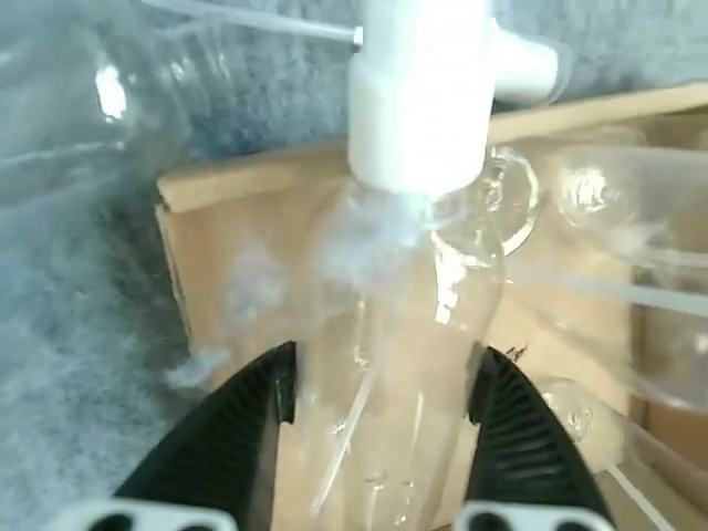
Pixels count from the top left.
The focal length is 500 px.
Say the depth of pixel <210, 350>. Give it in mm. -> 148
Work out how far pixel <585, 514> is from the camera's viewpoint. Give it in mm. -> 75
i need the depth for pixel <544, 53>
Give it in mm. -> 136
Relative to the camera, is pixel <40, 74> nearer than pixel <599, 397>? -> yes
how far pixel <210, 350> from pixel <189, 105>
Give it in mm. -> 69
